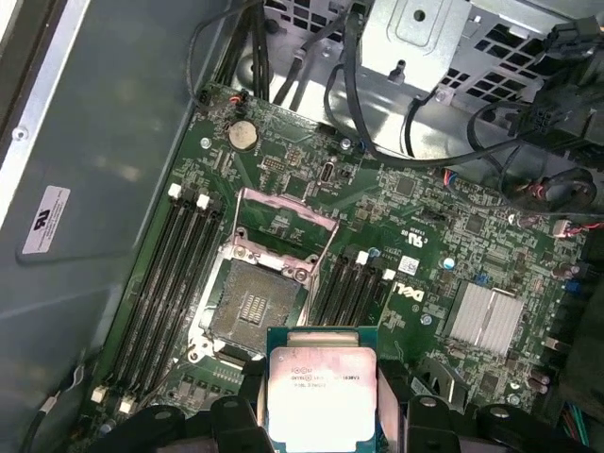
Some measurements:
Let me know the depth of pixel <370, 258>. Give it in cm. About 26.2 centimeters.
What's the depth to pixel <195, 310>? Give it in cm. Roughly 27.1 centimeters from the viewpoint.
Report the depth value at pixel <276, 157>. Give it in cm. Pixel <276, 157> sits about 27.4 centimeters away.
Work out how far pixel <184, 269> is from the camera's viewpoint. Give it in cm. 26.9 centimeters.
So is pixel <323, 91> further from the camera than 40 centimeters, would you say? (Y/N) N
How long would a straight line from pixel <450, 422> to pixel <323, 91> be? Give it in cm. Close to 25.2 centimeters.
